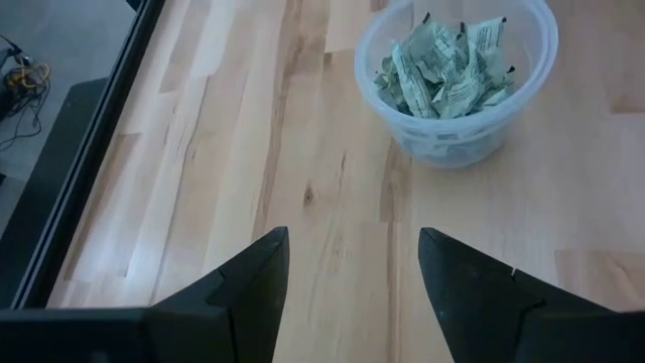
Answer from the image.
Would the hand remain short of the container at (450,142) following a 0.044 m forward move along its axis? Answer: yes
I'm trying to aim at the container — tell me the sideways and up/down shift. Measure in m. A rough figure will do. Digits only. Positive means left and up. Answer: (-0.06, 0.02)
